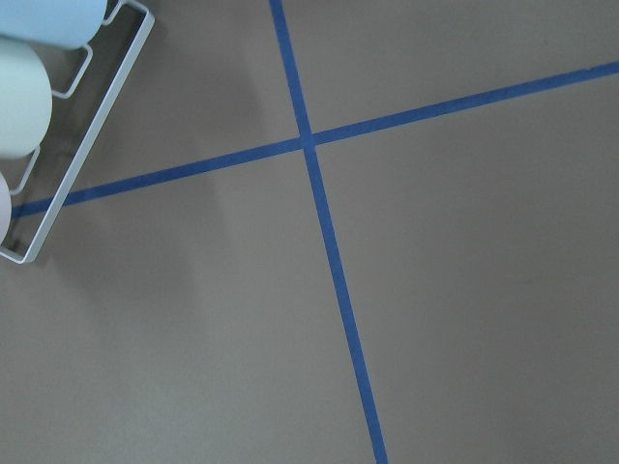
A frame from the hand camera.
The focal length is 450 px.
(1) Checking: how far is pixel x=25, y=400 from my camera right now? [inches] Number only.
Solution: 14.8
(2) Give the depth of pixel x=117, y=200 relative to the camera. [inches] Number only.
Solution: 14.6
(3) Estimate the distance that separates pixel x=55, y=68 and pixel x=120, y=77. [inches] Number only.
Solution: 2.2
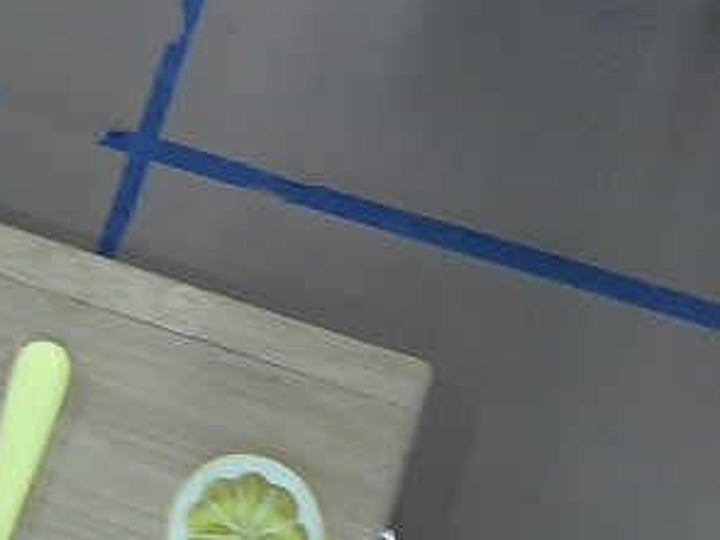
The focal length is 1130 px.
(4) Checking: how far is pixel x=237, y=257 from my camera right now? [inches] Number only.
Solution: 17.8
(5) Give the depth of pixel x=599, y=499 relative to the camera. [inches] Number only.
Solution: 16.7
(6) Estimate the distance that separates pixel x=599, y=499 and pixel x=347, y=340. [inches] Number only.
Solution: 4.3
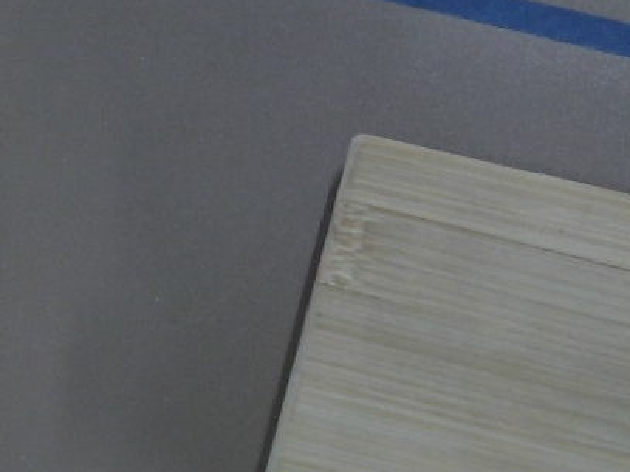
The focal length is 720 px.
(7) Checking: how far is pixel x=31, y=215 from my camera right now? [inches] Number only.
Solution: 8.3
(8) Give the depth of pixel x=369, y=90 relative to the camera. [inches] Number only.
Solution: 8.2
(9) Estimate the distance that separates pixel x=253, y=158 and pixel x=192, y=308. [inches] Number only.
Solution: 1.8
